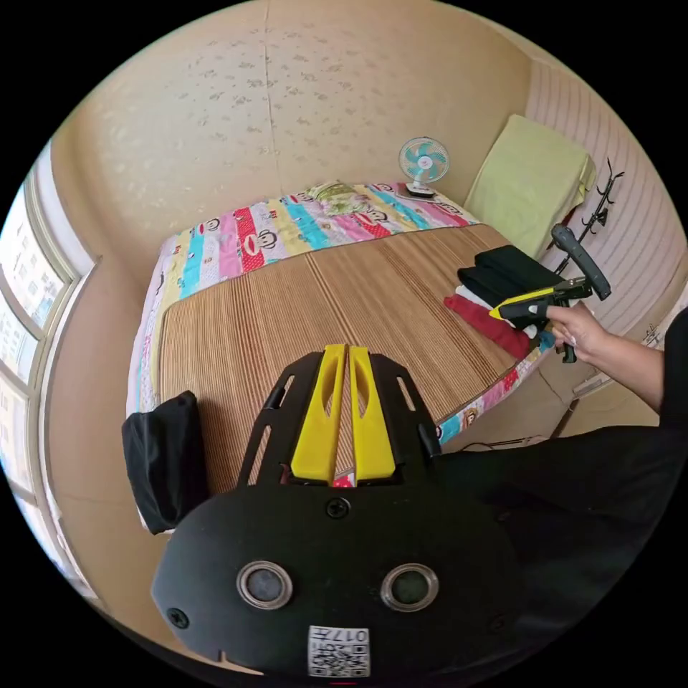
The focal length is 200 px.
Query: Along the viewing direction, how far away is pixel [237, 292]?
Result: Looking through the camera, pixel [237, 292] is about 70.0 centimetres away.
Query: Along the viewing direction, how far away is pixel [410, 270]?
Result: Looking through the camera, pixel [410, 270] is about 77.3 centimetres away.
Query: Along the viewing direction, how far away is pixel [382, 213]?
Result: Looking through the camera, pixel [382, 213] is about 102.9 centimetres away.
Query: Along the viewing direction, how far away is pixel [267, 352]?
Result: Looking through the camera, pixel [267, 352] is about 59.0 centimetres away.
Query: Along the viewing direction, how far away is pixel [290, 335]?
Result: Looking through the camera, pixel [290, 335] is about 62.0 centimetres away.
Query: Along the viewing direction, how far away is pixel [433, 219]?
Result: Looking through the camera, pixel [433, 219] is about 101.9 centimetres away.
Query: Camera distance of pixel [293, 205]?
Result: The distance between the camera and pixel [293, 205] comes out to 105.0 centimetres.
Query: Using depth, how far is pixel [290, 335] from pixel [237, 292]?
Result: A string stretched from pixel [290, 335] to pixel [237, 292] would measure 31.8 centimetres.
